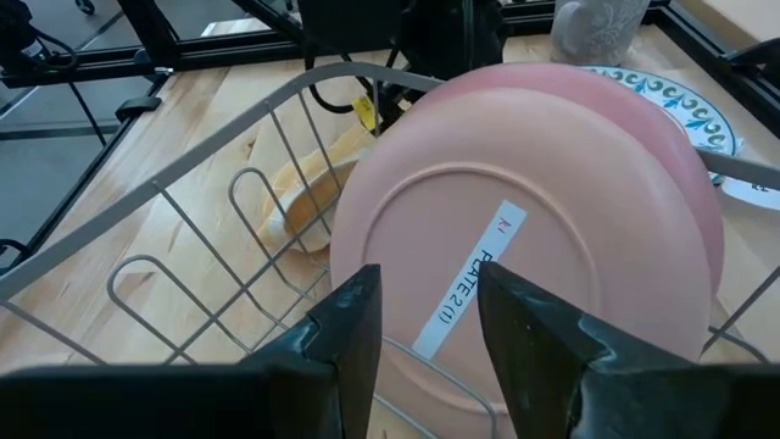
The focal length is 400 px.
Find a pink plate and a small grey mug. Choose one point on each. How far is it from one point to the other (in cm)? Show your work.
Pink plate: at (580, 85), depth ~ 18.5 cm
Small grey mug: at (594, 23), depth ~ 43.4 cm
Gap in the image plane ~ 20.4 cm
Depth gap = 43.4 - 18.5 = 24.9 cm
Straight-line distance = sqrt(gap in the image plane**2 + depth gap**2) = sqrt(20.4**2 + 24.9**2) = 32.2 cm
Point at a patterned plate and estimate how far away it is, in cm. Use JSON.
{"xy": [691, 111], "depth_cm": 36.8}
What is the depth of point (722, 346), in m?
0.255
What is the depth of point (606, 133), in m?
0.161
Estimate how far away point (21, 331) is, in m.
0.321
